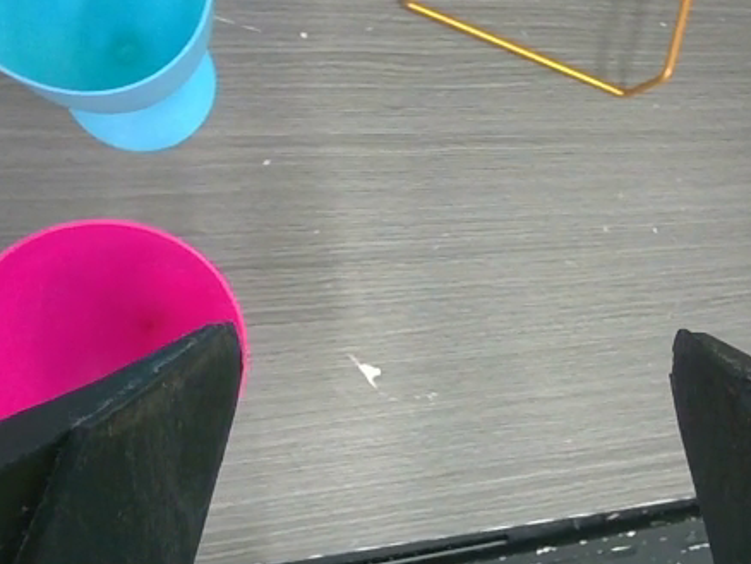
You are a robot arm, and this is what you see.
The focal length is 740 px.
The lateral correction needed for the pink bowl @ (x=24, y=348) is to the left.
